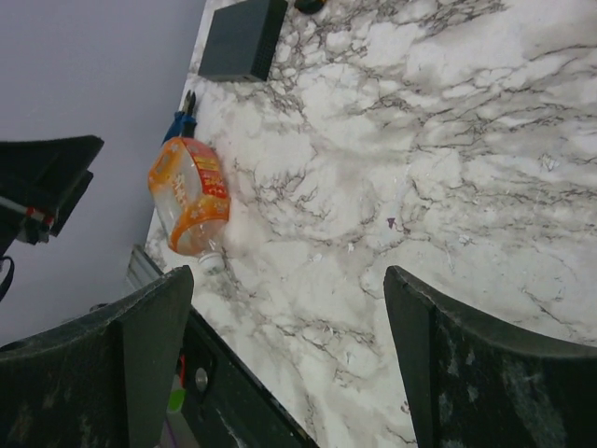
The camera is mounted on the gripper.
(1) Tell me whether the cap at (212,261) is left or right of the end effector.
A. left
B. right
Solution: A
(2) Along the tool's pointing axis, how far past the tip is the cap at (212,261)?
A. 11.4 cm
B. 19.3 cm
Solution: B
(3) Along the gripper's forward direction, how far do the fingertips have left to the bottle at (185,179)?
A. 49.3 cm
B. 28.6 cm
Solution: B
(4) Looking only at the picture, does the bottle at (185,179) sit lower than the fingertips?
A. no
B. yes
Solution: A
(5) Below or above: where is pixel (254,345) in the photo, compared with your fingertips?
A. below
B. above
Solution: A
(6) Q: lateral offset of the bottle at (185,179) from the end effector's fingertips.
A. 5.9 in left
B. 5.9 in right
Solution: A
